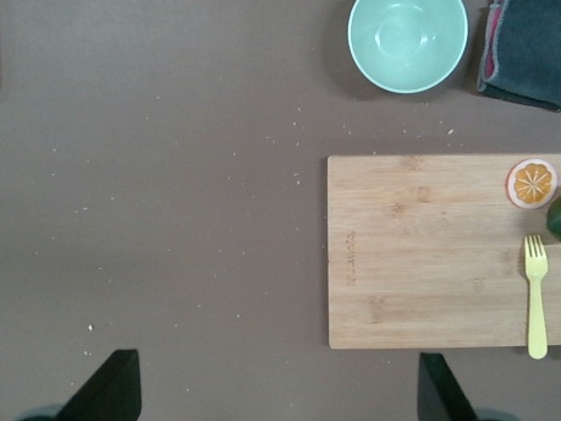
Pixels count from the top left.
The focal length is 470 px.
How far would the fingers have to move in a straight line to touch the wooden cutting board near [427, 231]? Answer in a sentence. The distance from the fingertips to the wooden cutting board near [427, 231] is 412mm.
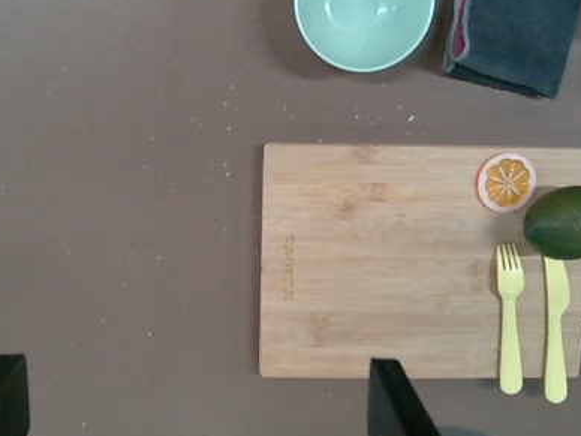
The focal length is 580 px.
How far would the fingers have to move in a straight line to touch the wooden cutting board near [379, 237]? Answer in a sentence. The distance from the fingertips to the wooden cutting board near [379, 237] is 424mm.
